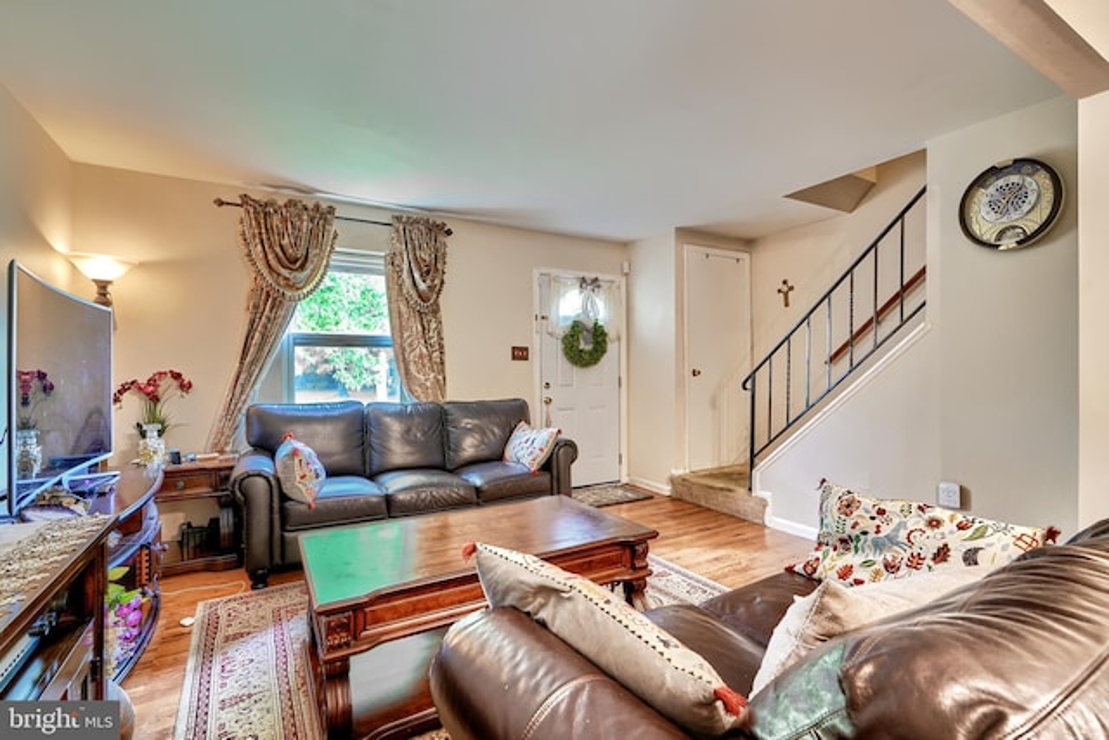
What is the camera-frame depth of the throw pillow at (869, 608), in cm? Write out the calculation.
Edges: (750, 694), (995, 566)
True size parallel to the image plane: about 43.5 cm
Size in the image = sqrt((995 - 750)^2 + (694 - 566)^2) = 276 px
Focal length: about 500 px
Distance = focal length * true size / size in the image = 500 * 43.5 / 276 = 78.8 cm
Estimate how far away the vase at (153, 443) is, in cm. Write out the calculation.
Edges: (152, 423), (151, 468)
True size parallel to the image plane: about 26.1 cm
Size in the image = sqrt((152 - 151)^2 + (468 - 423)^2) = 45 px
Distance = focal length * true size / size in the image = 500 * 26.1 / 45 = 290.0 cm
